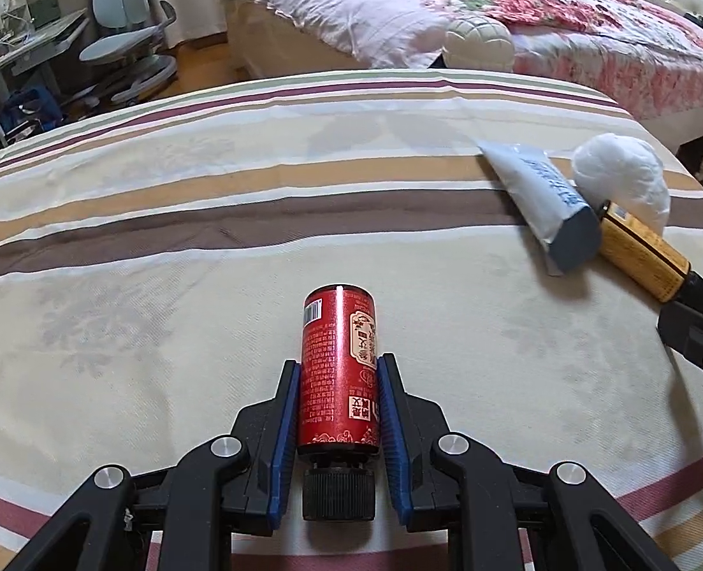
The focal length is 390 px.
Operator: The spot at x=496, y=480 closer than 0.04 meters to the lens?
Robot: No.
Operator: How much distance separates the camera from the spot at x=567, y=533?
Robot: 51 millimeters from the camera.
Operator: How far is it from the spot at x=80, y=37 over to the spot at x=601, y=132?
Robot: They're about 2751 millimeters apart.
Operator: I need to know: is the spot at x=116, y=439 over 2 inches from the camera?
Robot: Yes.
